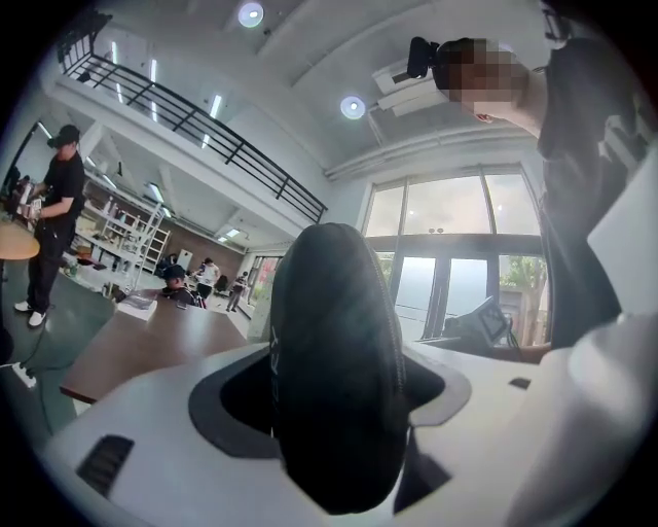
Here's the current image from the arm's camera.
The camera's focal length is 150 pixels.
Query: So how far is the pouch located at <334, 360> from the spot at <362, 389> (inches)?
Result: 0.9 in
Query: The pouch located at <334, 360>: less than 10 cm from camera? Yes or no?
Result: yes
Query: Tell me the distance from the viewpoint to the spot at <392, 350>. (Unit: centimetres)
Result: 7.9 cm
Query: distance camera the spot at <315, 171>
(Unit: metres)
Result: 3.934 m
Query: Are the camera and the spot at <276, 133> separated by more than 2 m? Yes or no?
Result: yes
